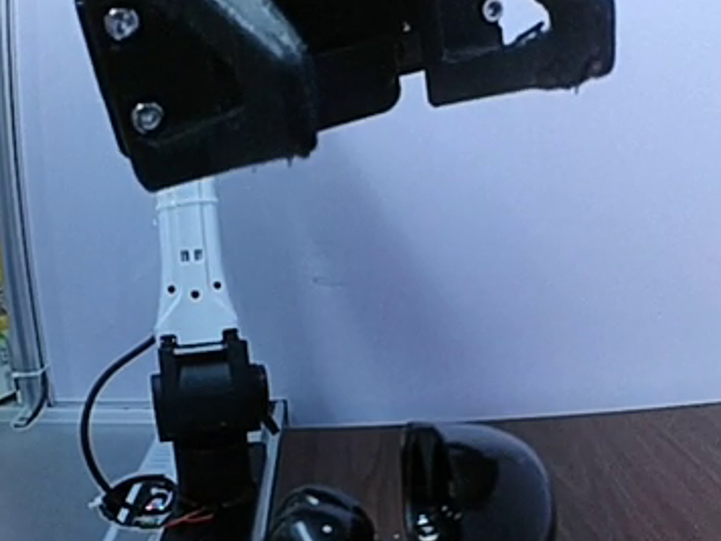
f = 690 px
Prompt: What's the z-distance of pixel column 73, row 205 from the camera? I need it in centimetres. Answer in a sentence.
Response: The distance between the lens and pixel column 73, row 205 is 70.1 cm.

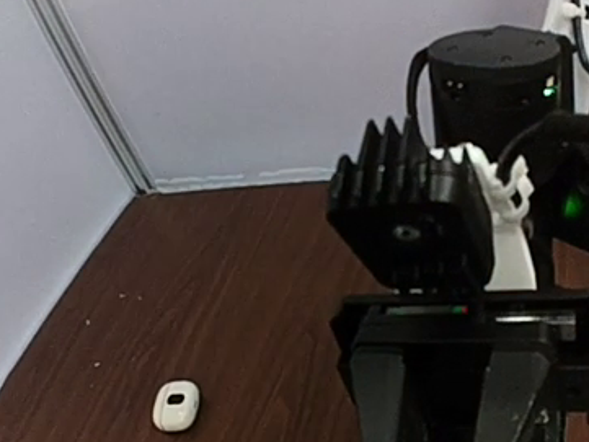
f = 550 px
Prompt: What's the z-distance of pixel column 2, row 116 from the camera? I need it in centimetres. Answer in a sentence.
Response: The distance between the lens and pixel column 2, row 116 is 71.9 cm.

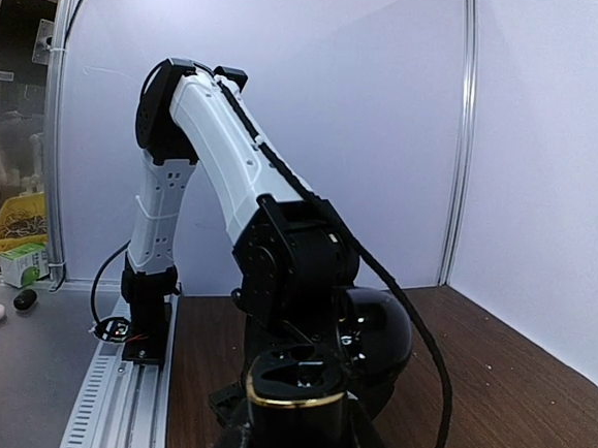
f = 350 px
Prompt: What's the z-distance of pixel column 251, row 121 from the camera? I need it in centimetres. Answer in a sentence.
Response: The distance between the lens and pixel column 251, row 121 is 29.7 cm.

